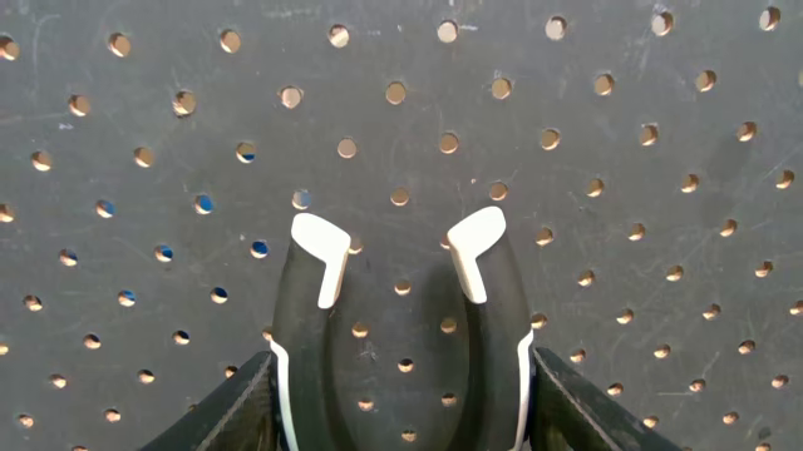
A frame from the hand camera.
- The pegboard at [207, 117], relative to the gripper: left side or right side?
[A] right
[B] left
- [B] left
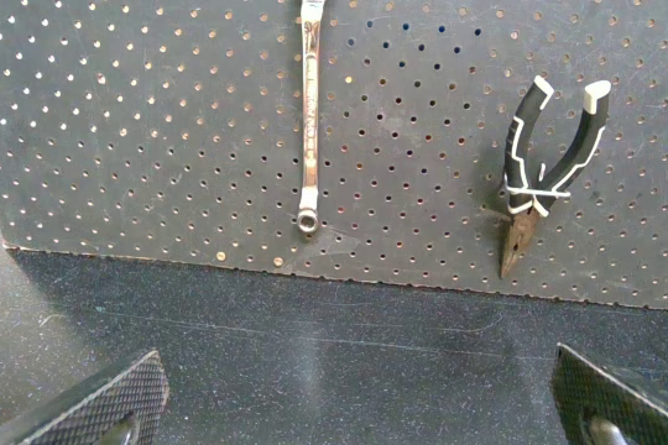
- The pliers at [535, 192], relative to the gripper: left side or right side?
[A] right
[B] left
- [A] right
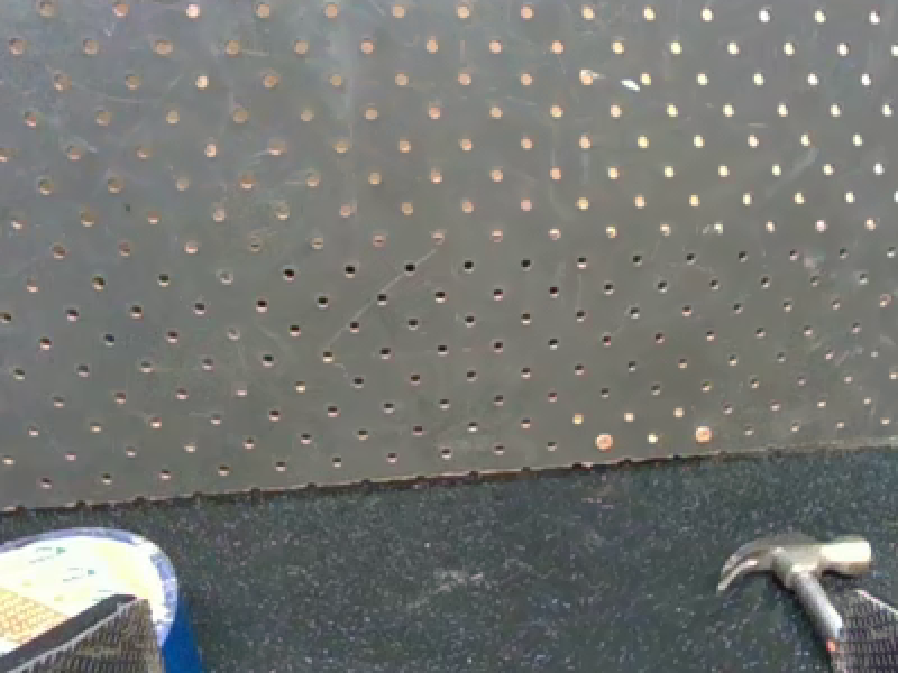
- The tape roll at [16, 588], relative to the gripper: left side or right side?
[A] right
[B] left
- [B] left
